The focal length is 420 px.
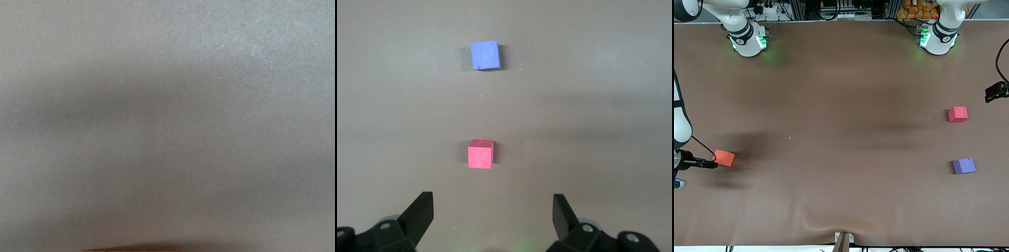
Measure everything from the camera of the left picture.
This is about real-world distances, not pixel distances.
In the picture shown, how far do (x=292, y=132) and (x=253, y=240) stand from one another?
0.217 feet

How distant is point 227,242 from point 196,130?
7.0cm

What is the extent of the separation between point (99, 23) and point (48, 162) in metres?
0.085

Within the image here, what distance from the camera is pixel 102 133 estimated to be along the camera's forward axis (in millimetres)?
238

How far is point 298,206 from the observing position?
0.238 metres

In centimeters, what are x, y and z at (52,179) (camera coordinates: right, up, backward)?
(-6.9, -3.2, -24.3)

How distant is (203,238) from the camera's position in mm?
244

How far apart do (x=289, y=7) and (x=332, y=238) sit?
0.129m

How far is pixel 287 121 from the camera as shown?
233 mm

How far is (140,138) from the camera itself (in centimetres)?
23.8

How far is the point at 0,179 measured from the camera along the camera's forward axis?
0.245 meters

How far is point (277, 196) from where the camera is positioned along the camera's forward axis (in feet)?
0.781

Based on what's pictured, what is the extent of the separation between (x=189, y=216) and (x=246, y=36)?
0.104 meters

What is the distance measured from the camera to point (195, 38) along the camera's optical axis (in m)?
0.229

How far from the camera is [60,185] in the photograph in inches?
9.59

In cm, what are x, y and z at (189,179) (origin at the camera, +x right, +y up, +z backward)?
(1.2, -3.1, -23.9)

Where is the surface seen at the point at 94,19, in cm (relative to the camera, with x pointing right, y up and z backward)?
(-4.0, 5.7, -23.0)

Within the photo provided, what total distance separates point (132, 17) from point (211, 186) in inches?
4.04
